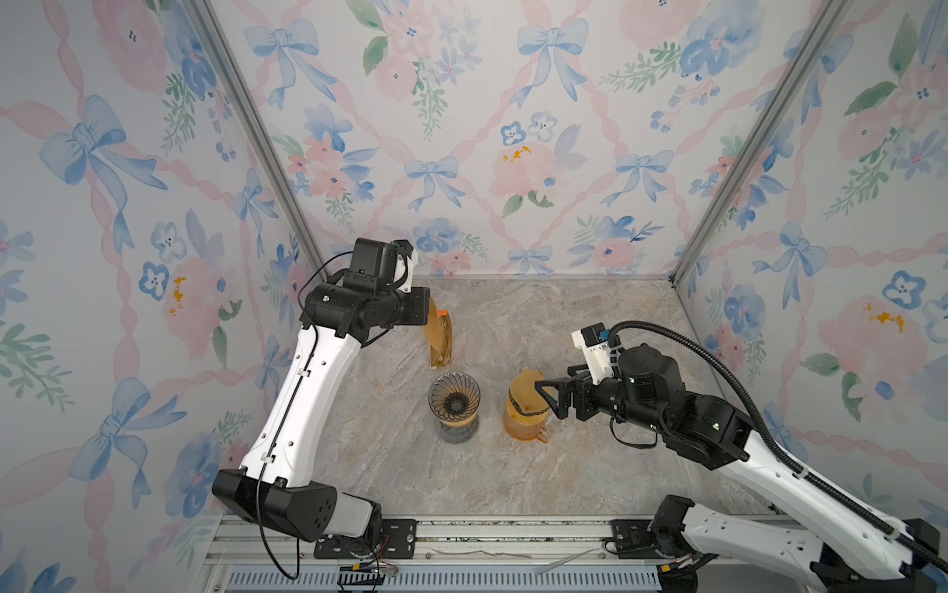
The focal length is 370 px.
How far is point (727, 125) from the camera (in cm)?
90.8
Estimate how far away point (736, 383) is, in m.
0.429
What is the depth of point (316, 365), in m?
0.438
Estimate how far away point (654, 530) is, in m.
0.681
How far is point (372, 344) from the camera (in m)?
0.600
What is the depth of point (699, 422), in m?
0.467
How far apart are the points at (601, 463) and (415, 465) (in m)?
0.433
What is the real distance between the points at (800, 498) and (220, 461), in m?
0.979
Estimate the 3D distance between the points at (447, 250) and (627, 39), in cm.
70.2
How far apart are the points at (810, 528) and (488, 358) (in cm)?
72.6
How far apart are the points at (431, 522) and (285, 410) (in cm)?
51.3
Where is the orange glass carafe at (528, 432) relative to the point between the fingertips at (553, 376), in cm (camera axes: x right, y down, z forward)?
-1.7, 17.4, 22.6
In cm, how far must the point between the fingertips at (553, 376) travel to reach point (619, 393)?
14.6
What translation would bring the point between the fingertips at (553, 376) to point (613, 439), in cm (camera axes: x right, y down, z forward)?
7.5, 8.2, -10.0
